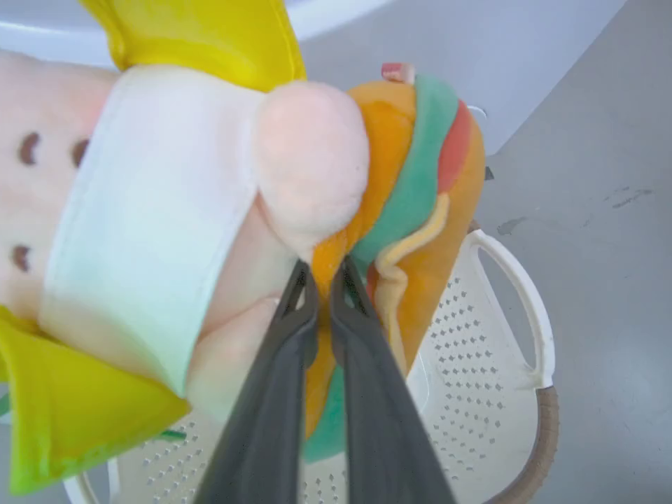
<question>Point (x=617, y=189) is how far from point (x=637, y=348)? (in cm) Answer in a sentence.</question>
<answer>Taking depth into account, point (x=637, y=348) and point (x=617, y=189) are 22.2 centimeters apart.</answer>
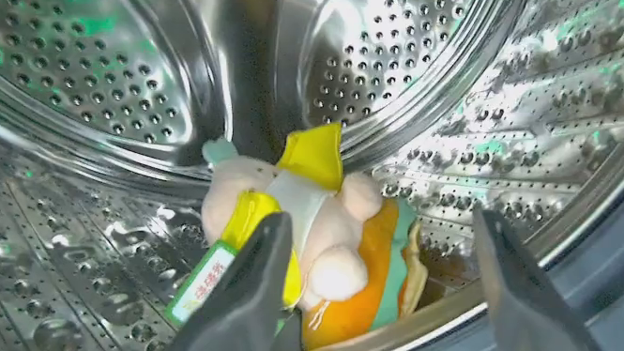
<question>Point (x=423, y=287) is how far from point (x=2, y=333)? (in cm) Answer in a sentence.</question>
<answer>Taking depth into account, point (x=2, y=333) and point (x=423, y=287) are 19.5 centimeters apart.</answer>
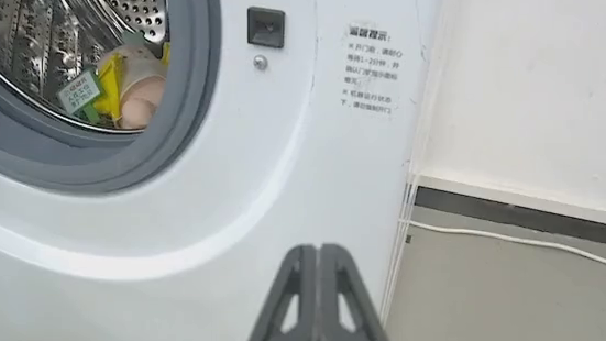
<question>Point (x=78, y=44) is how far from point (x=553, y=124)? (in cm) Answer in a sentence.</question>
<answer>Taking depth into account, point (x=553, y=124) and point (x=78, y=44) are 67.3 centimeters apart.</answer>
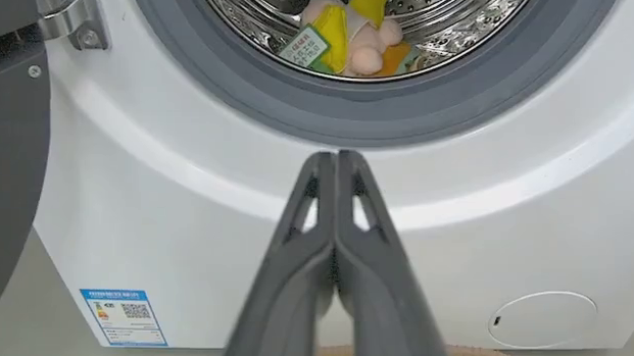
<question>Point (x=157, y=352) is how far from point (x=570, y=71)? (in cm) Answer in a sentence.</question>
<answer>Taking depth into account, point (x=570, y=71) and point (x=157, y=352) are 55.4 centimeters apart.</answer>
